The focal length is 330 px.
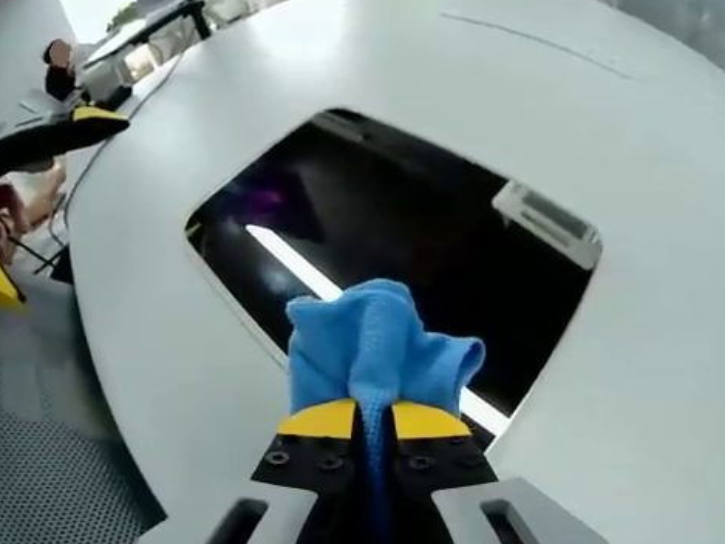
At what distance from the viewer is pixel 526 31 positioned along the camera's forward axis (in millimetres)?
322

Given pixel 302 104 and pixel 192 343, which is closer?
pixel 192 343

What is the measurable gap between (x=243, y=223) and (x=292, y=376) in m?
0.108

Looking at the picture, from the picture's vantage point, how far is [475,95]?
0.787ft

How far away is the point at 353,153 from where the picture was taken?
21.1 cm

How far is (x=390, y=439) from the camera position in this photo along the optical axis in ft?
0.297

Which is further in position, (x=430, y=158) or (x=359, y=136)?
(x=359, y=136)

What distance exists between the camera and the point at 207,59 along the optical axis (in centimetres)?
41.9

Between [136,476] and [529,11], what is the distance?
29.79 inches

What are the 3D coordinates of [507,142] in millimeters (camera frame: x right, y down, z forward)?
(104, -91, 204)

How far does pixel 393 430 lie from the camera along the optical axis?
91 millimetres

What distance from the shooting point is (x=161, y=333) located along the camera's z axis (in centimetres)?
16.7

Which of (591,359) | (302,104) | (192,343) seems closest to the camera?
(591,359)

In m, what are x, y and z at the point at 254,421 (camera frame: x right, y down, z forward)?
(-0.051, 0.071, 0.137)

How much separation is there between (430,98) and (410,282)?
17.7 cm

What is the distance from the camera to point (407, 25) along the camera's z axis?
354 millimetres

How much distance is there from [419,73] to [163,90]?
401 millimetres

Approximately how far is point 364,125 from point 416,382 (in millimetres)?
187

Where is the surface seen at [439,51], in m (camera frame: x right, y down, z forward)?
(0.086, -0.241, 0.294)

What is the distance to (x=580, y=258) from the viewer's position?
0.482ft

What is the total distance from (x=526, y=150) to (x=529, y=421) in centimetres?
17.5

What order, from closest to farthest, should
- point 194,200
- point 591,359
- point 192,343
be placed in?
point 591,359 → point 192,343 → point 194,200

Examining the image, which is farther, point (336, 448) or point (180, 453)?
point (180, 453)
